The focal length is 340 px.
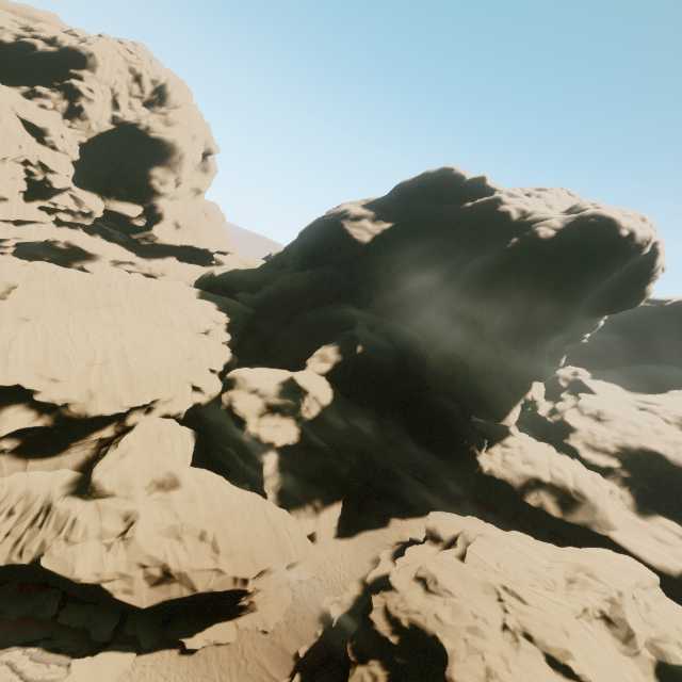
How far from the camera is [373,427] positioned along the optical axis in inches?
1240

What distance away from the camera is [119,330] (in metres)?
31.4

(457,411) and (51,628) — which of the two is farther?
(457,411)

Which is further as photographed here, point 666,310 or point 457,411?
point 666,310

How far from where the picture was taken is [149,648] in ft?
60.6

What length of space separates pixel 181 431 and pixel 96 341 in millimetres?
10586

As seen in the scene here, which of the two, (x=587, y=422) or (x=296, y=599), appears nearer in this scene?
(x=296, y=599)

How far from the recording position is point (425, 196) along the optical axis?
52.0 meters

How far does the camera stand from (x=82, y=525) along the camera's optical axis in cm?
1997

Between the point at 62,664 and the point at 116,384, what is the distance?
1600 centimetres

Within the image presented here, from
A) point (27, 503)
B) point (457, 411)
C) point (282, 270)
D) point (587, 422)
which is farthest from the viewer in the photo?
point (282, 270)

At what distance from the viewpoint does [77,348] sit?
26359 mm

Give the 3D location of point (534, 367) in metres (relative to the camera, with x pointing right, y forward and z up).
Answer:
(20.97, 36.97, -2.83)

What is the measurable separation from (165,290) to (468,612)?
40.9 metres

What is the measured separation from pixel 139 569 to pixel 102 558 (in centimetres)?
203

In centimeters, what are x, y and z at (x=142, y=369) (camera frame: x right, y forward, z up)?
(-1613, 2767, -229)

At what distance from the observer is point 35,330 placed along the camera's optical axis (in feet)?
89.8

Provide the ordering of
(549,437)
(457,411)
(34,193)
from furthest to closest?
(34,193)
(549,437)
(457,411)

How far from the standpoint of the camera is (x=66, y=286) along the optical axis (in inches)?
1356

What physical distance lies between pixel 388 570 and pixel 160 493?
54.5 ft

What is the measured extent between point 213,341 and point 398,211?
32009 mm

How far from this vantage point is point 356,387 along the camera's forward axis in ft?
110

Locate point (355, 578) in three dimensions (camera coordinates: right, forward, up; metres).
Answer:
(1.02, 24.17, -16.81)
